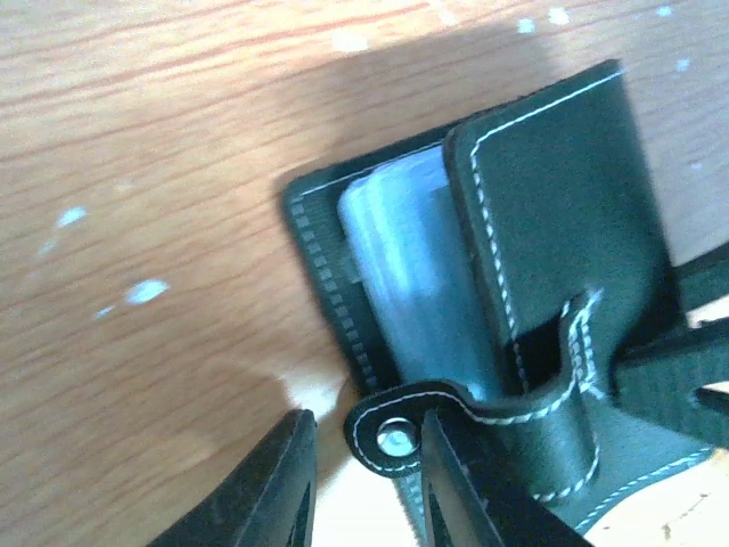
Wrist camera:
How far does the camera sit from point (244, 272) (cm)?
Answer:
9.2 cm
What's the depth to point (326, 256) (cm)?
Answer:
9.5 cm
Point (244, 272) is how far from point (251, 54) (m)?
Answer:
0.045 m
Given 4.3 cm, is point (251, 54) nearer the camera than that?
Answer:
No
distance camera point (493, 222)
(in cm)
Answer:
7.9 cm
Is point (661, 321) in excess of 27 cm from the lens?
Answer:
No
